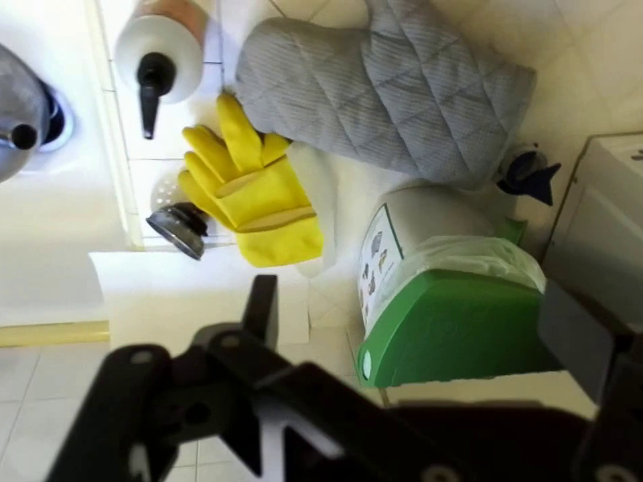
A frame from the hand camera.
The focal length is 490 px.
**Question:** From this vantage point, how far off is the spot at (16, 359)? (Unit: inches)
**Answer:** around 25.8 inches

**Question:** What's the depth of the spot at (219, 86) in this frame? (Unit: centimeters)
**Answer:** around 51.4 centimeters

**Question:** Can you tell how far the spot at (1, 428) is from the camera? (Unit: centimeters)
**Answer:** around 57.9 centimeters

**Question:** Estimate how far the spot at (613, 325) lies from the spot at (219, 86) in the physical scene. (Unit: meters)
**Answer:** around 0.465 meters

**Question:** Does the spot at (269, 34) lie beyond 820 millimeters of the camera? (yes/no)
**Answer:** no

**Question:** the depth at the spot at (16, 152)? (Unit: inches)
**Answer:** around 23.0 inches

